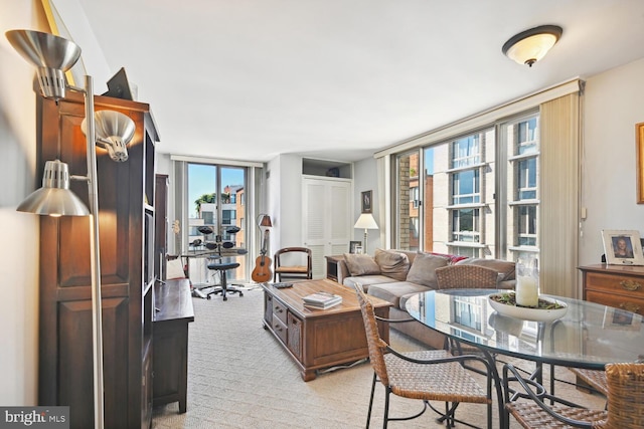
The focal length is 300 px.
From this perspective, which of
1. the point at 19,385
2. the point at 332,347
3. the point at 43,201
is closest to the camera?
the point at 43,201

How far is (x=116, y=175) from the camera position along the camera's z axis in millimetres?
1374

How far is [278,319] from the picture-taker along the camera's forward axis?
3.04m

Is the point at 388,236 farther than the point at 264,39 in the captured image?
Yes

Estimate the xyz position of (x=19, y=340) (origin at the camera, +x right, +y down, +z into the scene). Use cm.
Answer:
(-111, 46, 109)

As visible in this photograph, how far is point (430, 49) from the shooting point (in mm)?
2154

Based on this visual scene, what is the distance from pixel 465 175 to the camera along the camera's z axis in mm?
4027

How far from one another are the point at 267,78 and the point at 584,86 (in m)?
2.81

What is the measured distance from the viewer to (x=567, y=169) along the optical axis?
8.89ft

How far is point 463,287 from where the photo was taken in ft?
8.13

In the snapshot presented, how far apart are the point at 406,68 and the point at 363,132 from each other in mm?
1788

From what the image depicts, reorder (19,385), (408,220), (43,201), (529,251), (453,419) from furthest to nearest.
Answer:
(408,220) → (529,251) → (453,419) → (19,385) → (43,201)

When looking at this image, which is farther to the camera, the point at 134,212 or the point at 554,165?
the point at 554,165

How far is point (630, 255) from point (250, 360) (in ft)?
10.4

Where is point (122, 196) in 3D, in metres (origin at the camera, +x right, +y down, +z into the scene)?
(-0.92, -0.08, 1.38)

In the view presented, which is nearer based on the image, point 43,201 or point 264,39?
point 43,201

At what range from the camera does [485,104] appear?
3.23m

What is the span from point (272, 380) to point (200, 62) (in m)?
2.58

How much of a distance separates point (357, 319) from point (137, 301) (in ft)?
5.77

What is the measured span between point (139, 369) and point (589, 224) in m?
3.50

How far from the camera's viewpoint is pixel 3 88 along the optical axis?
40.1 inches

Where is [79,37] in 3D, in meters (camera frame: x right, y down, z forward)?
(-1.39, -1.01, 1.71)

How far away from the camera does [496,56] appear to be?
224 centimetres
